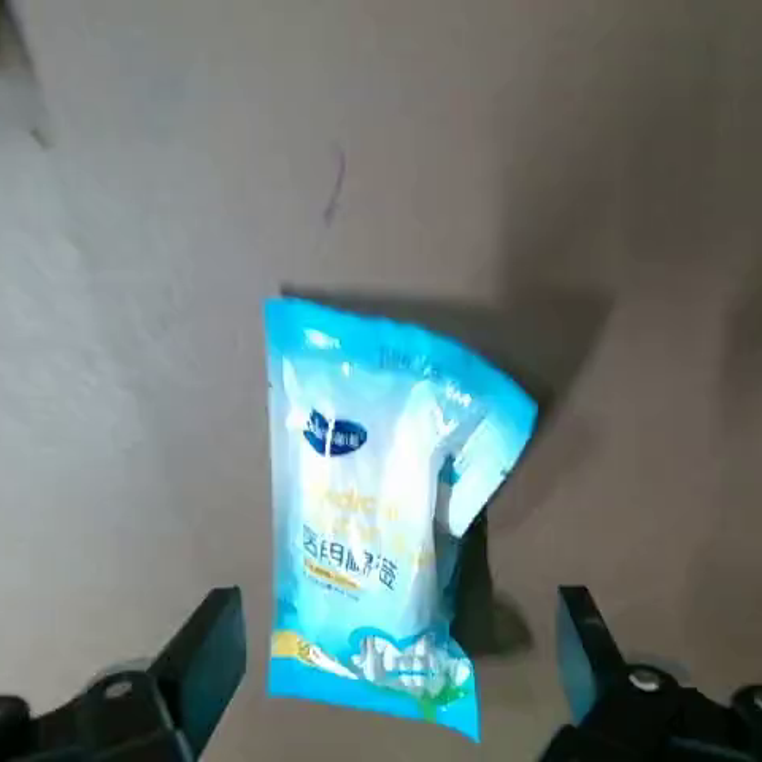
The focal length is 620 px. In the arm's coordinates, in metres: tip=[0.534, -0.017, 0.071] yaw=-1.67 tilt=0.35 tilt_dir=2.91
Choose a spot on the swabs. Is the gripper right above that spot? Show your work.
Swabs: pixel (383, 508)
Spot straight below the gripper: (420, 480)
Gap right in the picture: about -0.013 m
Gap up in the picture: about -0.013 m
Picture right, in the arm's axes = (cos(yaw), sin(yaw)) = (cos(-1.67), sin(-1.67)) = (-0.099, -0.995)
Picture up, in the arm's axes = (-sin(yaw), cos(yaw)) = (0.995, -0.099)
Move = gap right * picture right + gap up * picture up = -0.013 * (-0.099, -0.995) + (-0.013) * (0.995, -0.099) = (-0.012, 0.014) m
New position = tip + move = (0.534, -0.017) + (-0.012, 0.014) = (0.522, -0.003) m
Length of the move = sqrt((-0.012)^2 + 0.014^2) = 0.018 m
Lined up (within 0.02 m)? 0.018 < 0.02, so yes
